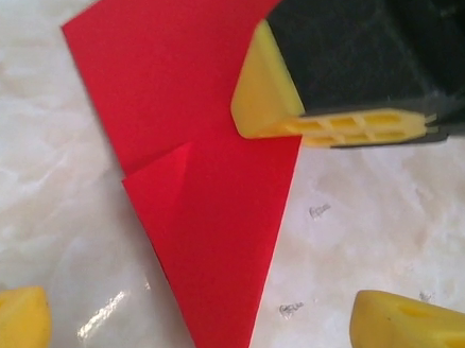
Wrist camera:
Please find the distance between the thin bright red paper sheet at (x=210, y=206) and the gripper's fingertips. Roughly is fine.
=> 7 centimeters.
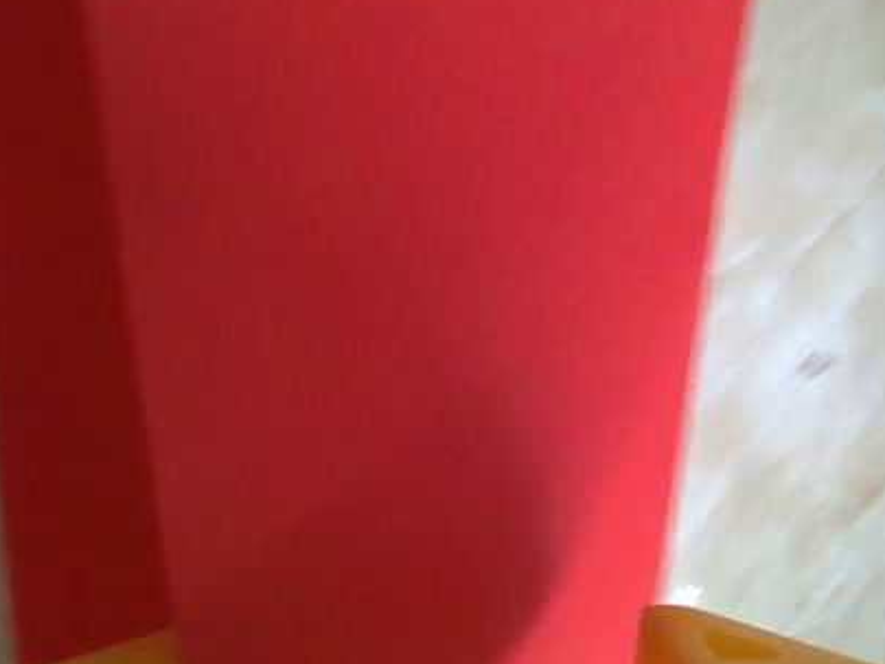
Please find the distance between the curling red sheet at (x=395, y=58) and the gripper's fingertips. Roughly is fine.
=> 6 centimeters.
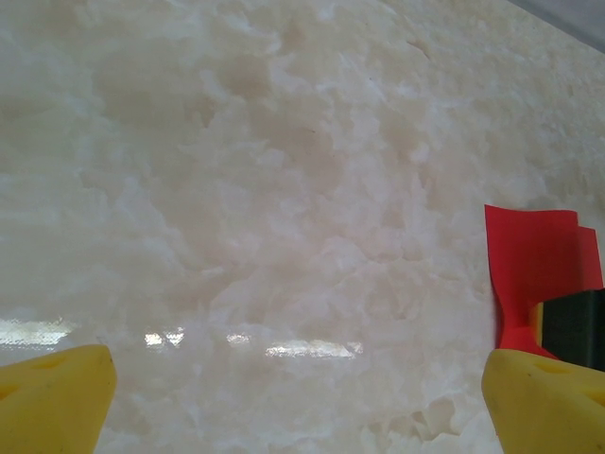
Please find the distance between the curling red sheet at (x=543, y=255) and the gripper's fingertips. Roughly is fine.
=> 34 centimeters.
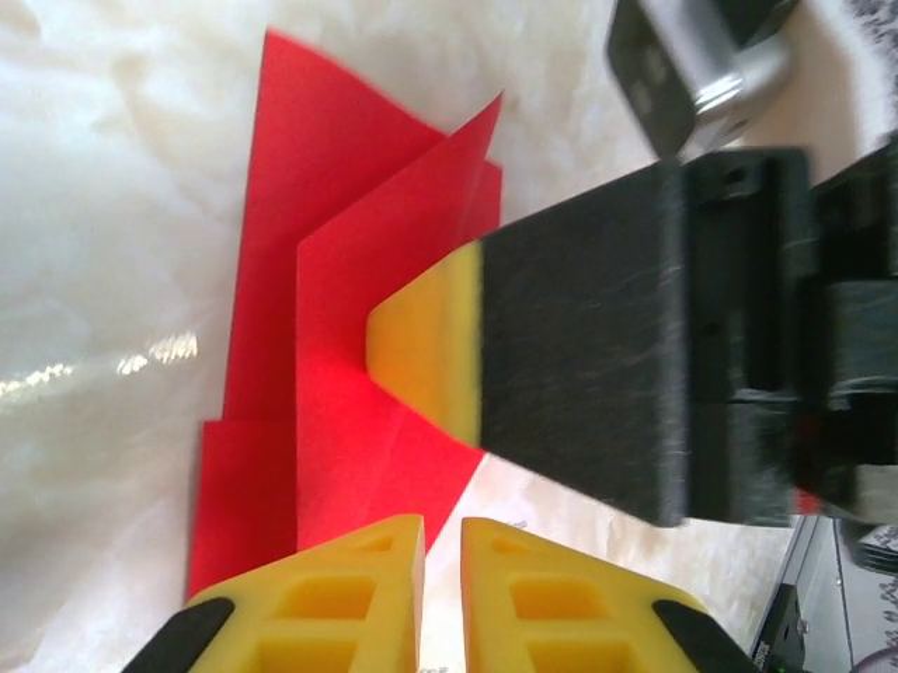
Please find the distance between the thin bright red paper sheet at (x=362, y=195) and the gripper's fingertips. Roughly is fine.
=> 10 centimeters.
